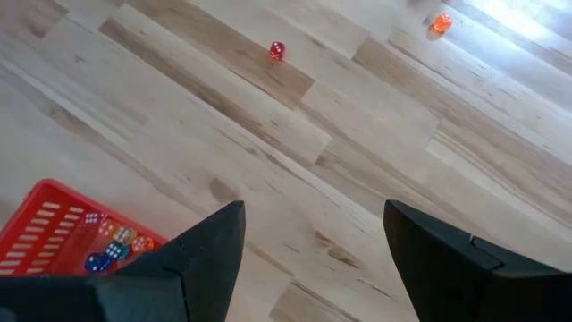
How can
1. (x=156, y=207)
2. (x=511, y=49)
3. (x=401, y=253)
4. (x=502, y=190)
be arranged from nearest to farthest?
(x=401, y=253) < (x=156, y=207) < (x=502, y=190) < (x=511, y=49)

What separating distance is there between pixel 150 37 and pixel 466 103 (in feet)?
1.173

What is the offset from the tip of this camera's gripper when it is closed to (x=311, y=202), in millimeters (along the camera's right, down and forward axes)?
(9, 23, 177)

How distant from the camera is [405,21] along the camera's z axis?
13.45 inches

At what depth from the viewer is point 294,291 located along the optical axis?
0.875ft

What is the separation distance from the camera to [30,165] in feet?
0.916

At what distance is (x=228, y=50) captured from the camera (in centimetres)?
32.1

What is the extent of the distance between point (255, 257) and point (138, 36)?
26.9cm

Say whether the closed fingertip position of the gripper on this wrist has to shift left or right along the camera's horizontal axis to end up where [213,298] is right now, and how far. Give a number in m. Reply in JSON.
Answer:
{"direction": "left", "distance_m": 0.031}

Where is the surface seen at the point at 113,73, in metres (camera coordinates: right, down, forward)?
(-0.189, -0.092, 0.307)

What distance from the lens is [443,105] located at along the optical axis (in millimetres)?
319

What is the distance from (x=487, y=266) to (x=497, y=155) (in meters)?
0.308

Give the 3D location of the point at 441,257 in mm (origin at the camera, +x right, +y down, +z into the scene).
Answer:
(37, 24, 72)

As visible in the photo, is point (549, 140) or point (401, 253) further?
point (549, 140)

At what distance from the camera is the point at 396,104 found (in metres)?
0.316

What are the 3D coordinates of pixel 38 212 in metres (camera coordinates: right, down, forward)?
(-0.200, 0.041, 0.227)

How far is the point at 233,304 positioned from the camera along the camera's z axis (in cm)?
26.1

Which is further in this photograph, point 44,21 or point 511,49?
point 511,49

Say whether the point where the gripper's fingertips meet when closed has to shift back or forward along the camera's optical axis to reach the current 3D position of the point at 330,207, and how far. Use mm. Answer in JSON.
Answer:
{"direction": "forward", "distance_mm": 177}

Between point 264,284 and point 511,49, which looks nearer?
point 264,284

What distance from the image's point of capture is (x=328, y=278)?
0.889ft

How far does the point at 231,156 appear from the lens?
293 mm

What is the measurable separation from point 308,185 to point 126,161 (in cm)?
18.2

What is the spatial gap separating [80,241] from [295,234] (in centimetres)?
19.6

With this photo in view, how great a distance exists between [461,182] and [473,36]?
0.180 meters

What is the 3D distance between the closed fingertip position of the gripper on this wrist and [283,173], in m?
0.184

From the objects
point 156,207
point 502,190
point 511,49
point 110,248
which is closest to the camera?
point 110,248
